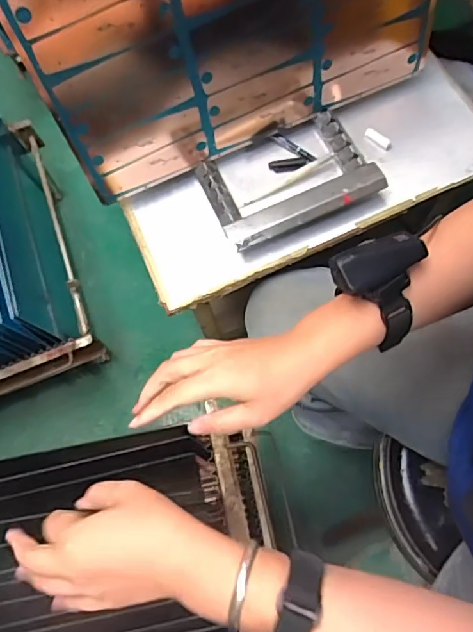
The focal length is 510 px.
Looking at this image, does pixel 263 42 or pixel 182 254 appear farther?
pixel 182 254

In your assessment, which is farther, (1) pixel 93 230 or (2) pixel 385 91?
(1) pixel 93 230

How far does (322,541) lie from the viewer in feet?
3.03

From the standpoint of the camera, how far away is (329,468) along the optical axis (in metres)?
1.02

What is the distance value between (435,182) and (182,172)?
310 millimetres

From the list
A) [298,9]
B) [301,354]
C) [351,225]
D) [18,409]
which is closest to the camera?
[301,354]

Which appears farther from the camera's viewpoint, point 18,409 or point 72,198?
point 72,198

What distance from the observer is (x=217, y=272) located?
61.1cm

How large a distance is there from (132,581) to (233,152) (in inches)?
19.05

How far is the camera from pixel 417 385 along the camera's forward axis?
55.5 centimetres

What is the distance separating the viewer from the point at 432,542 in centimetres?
61.9

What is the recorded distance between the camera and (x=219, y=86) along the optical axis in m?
0.55

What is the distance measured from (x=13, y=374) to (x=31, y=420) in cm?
22.3

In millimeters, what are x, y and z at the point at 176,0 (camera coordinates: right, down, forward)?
(-56, -298, 466)

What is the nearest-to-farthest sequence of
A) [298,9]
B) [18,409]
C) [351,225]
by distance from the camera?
[298,9] < [351,225] < [18,409]

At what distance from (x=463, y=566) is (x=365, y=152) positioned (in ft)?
1.58

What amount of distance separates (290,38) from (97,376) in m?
0.78

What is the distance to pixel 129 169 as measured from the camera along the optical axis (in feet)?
1.95

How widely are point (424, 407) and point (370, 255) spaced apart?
26.2cm

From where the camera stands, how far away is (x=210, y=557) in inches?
13.48

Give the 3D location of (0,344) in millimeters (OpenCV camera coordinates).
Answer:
(-369, 43, 800)

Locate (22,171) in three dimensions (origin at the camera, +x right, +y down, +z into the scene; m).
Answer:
(-0.468, -0.317, 1.098)

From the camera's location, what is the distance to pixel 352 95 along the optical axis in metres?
0.64
